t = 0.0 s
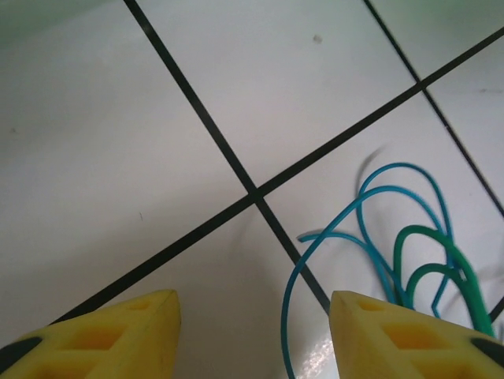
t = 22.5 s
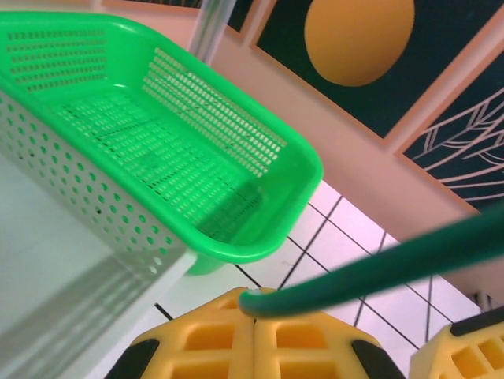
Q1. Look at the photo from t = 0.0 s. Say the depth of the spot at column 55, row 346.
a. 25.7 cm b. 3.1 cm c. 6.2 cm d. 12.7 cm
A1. c.

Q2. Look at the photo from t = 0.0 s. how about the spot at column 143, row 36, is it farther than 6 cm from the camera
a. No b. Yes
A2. b.

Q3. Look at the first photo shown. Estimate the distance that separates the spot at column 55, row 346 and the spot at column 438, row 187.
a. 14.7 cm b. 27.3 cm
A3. a.

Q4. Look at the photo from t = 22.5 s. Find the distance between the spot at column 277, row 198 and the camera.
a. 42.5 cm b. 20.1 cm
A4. a.

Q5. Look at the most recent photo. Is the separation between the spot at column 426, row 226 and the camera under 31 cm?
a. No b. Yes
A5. a.

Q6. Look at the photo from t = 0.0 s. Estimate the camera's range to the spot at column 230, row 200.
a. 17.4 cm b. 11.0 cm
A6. b.

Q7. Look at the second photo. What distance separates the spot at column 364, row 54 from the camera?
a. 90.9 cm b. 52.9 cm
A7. b.

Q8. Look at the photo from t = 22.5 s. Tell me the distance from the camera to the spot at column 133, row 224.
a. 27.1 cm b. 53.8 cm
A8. a.

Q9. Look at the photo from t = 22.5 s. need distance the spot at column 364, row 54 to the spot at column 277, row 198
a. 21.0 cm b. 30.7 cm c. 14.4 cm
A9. b.

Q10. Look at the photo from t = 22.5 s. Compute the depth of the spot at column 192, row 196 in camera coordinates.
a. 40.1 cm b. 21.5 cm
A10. a.

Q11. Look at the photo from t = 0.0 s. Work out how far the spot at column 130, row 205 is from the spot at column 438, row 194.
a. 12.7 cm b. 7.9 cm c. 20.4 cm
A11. a.

